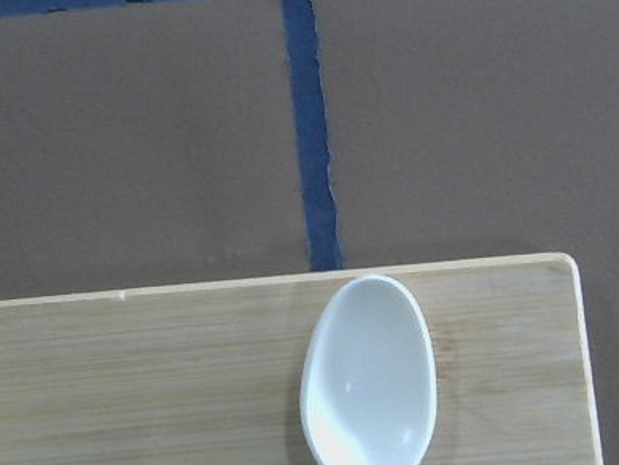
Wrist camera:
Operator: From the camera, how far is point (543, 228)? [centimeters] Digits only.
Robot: 21.1
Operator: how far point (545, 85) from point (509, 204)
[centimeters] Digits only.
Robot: 3.7
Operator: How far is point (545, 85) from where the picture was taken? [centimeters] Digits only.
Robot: 21.6
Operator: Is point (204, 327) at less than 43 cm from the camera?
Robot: yes
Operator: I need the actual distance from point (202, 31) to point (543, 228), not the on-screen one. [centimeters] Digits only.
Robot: 11.5
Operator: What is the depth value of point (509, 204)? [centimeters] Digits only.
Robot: 21.2
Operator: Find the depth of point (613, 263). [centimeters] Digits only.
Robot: 21.0
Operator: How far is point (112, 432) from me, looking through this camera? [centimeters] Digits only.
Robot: 19.0
